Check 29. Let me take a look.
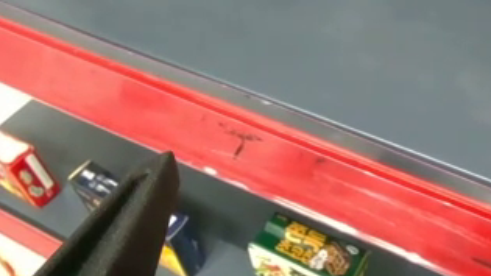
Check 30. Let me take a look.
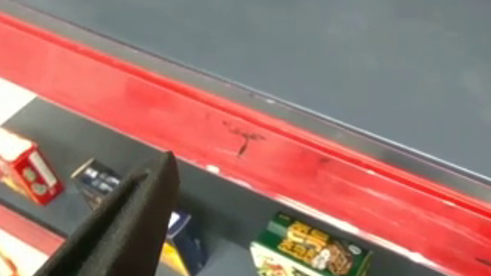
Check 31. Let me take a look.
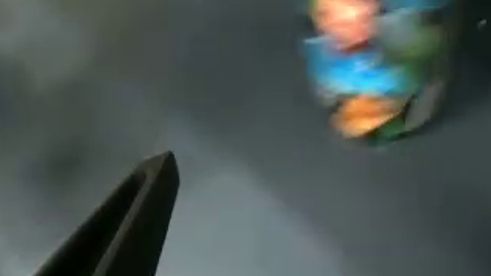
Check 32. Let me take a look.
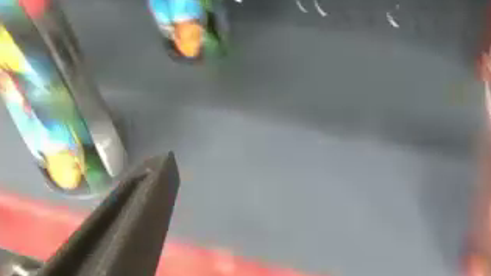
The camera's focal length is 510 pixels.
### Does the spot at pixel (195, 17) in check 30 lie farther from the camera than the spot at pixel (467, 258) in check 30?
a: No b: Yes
b

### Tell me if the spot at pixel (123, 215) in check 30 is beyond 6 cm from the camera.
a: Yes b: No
a

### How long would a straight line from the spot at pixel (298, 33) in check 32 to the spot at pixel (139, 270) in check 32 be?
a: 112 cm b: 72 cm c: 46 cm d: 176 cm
c

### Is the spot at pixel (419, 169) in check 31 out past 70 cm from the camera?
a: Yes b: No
b

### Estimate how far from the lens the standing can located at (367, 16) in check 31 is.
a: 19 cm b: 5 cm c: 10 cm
a

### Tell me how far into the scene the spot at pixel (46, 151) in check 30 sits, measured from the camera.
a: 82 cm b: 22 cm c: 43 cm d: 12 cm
a

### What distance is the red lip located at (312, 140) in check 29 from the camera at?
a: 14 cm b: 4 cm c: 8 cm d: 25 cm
d

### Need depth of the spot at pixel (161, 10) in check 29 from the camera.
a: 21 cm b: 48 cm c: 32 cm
c

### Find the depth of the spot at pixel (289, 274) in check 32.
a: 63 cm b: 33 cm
b

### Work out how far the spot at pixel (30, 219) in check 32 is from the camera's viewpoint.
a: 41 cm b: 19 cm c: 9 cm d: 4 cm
a

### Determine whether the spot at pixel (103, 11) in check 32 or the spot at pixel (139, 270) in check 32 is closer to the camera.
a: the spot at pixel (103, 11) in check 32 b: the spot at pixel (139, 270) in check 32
b

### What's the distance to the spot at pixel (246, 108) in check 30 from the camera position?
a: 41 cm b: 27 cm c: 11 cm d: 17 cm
b

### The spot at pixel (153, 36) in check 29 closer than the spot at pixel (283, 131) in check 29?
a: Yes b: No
b

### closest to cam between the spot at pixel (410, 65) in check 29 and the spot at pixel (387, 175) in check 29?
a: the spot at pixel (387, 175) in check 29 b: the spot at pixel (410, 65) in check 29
a

